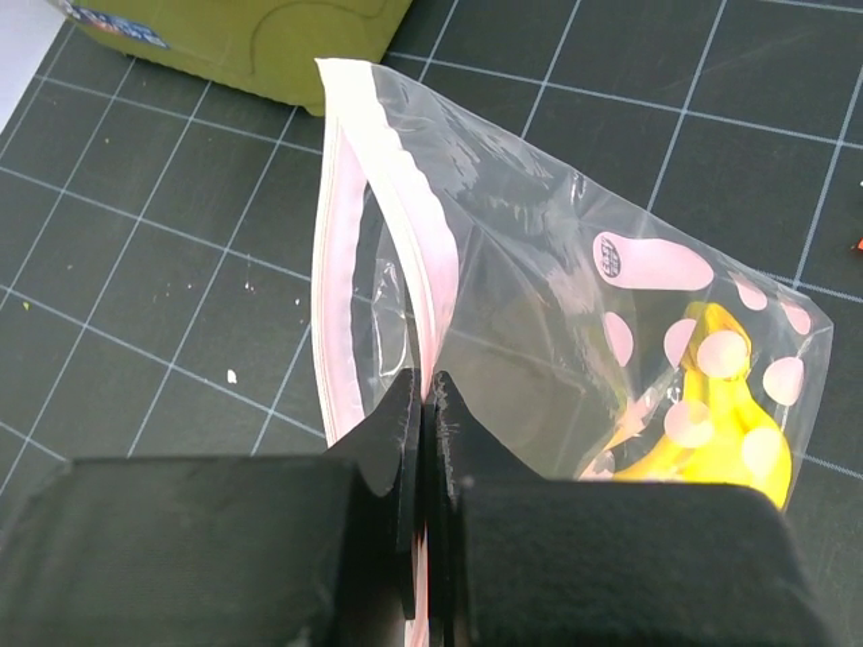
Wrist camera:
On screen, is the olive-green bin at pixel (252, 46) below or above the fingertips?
Above
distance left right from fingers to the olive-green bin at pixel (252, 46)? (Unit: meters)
Left: 0.124 m
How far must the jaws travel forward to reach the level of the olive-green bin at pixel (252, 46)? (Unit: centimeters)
29.8 cm
